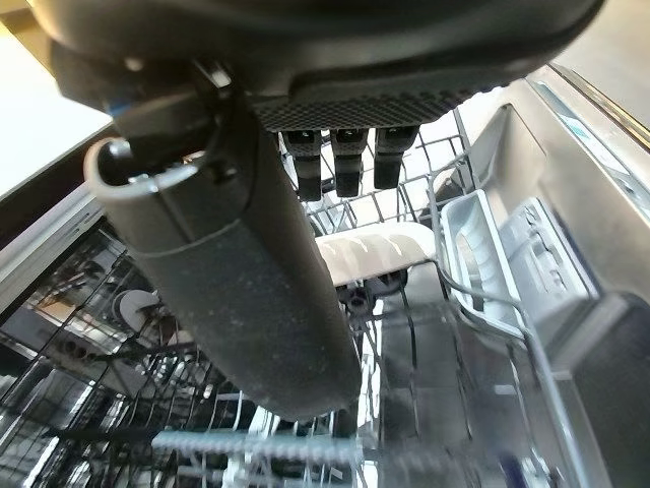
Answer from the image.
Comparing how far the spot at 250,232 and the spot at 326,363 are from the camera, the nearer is the spot at 250,232.
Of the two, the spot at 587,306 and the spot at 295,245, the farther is the spot at 587,306.
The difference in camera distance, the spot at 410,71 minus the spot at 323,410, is -4cm.
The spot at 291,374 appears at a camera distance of 8cm.
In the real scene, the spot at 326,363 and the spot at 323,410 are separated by 2cm, point to point.
